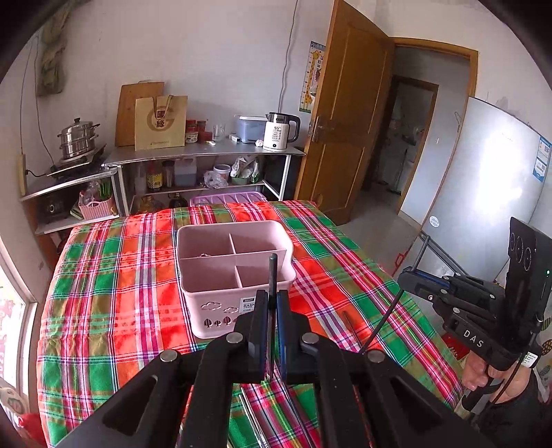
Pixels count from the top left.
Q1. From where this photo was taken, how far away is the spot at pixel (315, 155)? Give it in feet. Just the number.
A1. 4.4

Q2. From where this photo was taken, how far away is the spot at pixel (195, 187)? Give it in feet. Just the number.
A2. 4.6

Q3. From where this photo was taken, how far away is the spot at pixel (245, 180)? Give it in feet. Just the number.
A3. 5.1

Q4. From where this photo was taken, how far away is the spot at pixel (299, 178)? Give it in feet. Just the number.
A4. 4.7

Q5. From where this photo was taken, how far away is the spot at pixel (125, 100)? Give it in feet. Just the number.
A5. 2.9

